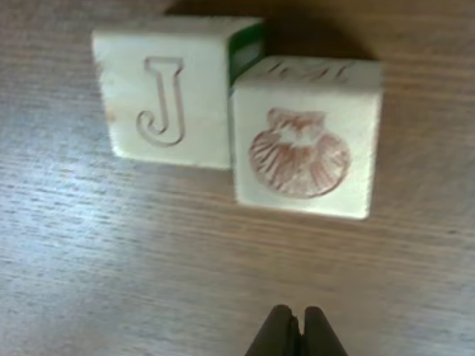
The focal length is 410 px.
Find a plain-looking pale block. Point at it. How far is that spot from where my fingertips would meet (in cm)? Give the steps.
Where the fingertips would meet: at (294, 327), depth: about 9.5 cm
Plain-looking pale block: at (305, 99), depth: about 8.2 cm
Ahead = object depth - fingertip depth = 8.2 - 9.5 = -1.3 cm
Right of the fingertips: about 0.2 cm
Down from the fingertips: about -5.0 cm
Total distance = sqrt(ahead^2 + right^2 + down^2) = sqrt((-1.3)^2 + 0.2^2 + (-5.0)^2) = 5.2 cm
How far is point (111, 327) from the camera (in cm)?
17.4
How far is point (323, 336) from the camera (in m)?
0.076
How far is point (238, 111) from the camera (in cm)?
8.6
